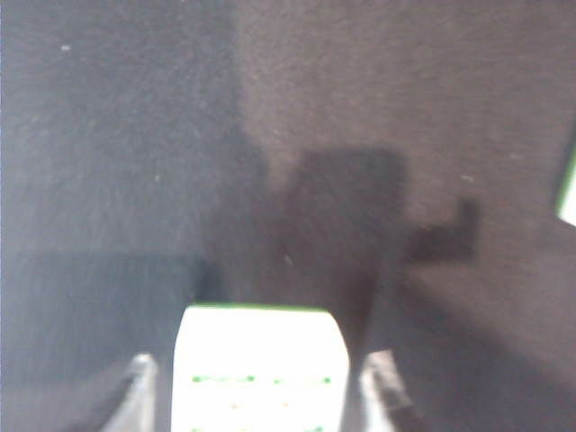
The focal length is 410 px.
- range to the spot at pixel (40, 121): 0.109 m.
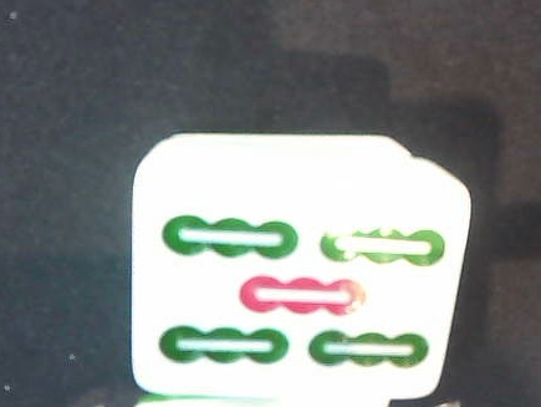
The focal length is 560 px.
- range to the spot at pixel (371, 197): 0.077 m.
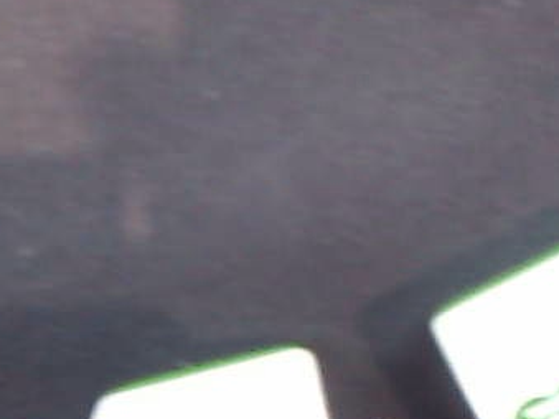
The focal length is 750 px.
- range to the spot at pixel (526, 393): 0.104 m.
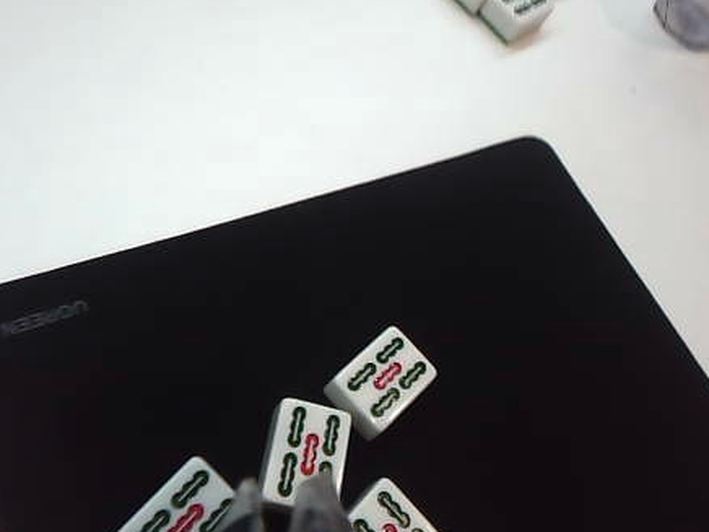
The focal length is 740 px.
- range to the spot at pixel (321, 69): 0.468 m.
